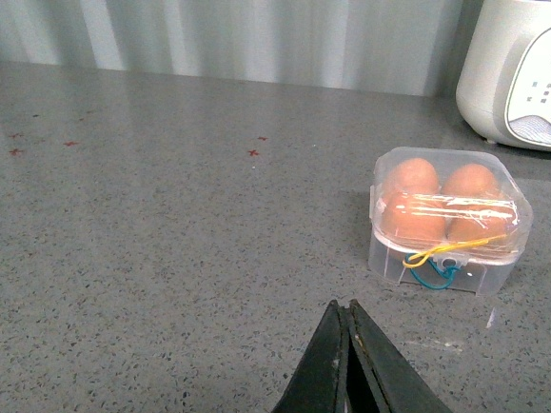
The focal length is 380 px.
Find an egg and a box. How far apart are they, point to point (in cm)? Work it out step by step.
Egg: at (413, 221), depth ≈ 24.4 cm
Box: at (451, 216), depth ≈ 24.2 cm
Gap across the image ≈ 2.4 cm
Depth gap = 24.4 - 24.2 = 0.2 cm
Total distance = √(gap across the image² + depth gap²) = √(2.4² + 0.2²) = 2.4 cm
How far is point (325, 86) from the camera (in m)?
0.725
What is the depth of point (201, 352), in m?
0.209
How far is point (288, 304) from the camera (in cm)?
24.3
